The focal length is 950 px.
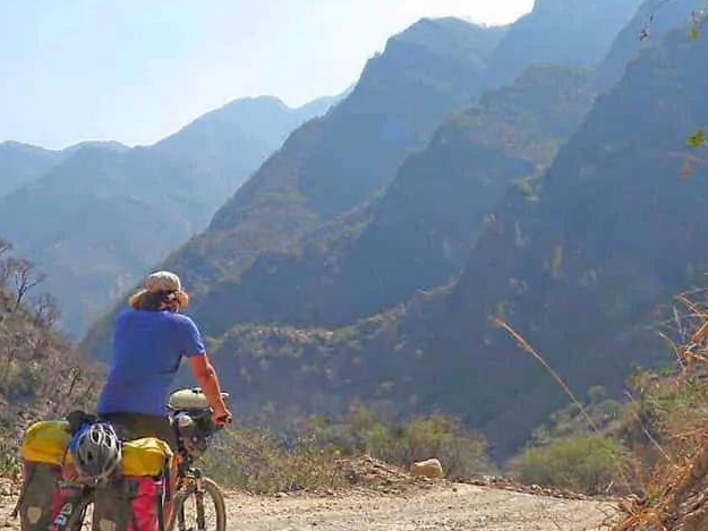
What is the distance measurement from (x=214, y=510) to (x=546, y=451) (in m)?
24.1

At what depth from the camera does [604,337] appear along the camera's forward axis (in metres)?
79.9

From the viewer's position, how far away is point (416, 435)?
986 inches

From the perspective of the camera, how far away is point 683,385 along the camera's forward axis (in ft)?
11.6

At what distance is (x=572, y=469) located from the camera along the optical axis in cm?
2441

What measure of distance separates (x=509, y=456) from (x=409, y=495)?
5422cm

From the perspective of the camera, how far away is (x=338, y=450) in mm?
15697

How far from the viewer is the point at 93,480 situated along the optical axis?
457 centimetres

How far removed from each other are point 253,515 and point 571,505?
191 inches

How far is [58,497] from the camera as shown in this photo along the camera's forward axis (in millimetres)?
4609

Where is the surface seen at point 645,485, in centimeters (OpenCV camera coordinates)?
(117, 89, 386)

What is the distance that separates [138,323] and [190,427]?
811 mm

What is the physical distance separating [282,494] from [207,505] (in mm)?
5814

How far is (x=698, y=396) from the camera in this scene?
447cm

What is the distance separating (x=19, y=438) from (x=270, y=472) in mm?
15209

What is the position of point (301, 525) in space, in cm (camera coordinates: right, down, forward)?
(-48, 241, 855)

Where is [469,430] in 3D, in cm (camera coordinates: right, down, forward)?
(844, 1224, 6984)

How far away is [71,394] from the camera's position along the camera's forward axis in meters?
31.9
